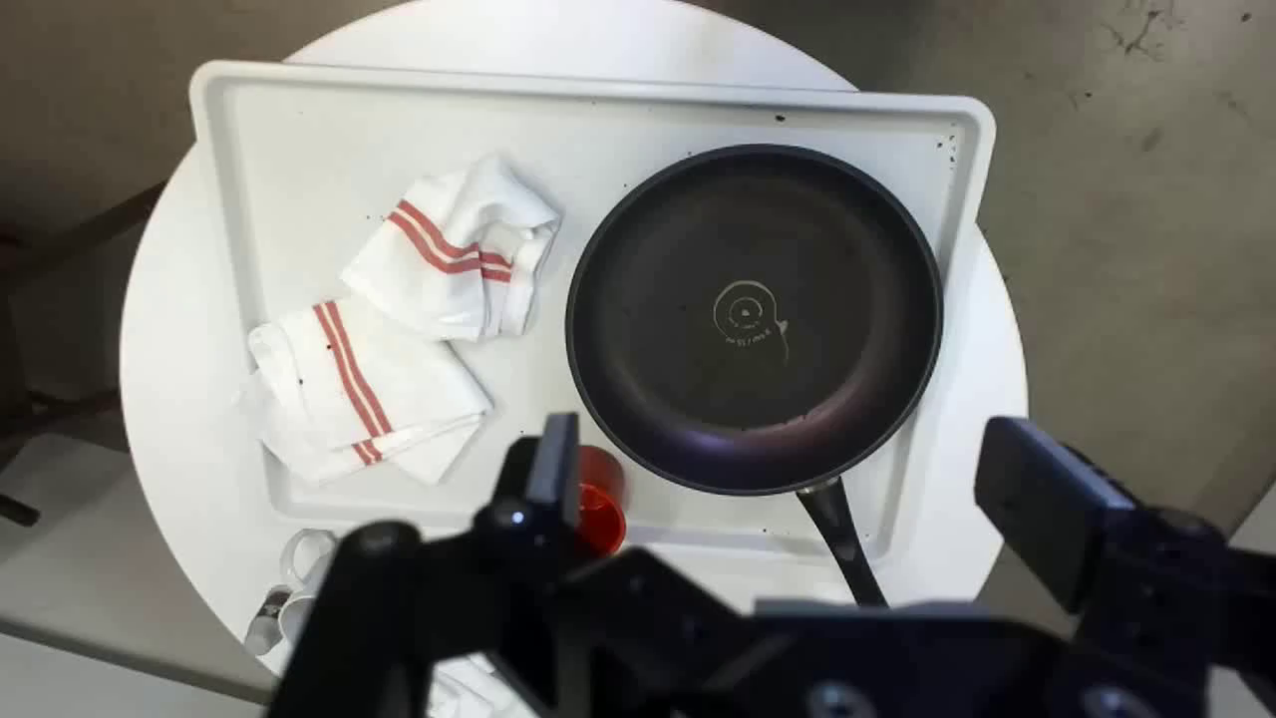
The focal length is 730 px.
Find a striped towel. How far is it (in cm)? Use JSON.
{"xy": [441, 270], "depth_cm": 58.7}
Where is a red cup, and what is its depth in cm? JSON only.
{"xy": [595, 515], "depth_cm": 71.4}
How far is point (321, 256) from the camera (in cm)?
66.6
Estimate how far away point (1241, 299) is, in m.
1.339
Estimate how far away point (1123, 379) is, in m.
1.418
